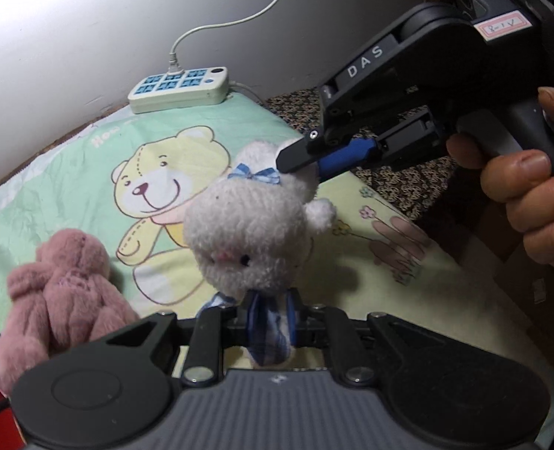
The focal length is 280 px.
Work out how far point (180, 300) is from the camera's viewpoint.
8.2 inches
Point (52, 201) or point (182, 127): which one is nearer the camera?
point (52, 201)
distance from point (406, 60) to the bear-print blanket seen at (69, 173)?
15.8 inches
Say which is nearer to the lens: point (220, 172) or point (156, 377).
point (156, 377)
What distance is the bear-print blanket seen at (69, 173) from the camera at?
11.8 inches
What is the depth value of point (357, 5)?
23.4 inches
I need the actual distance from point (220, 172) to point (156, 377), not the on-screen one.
10.4 inches
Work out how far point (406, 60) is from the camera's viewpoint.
3.2 inches
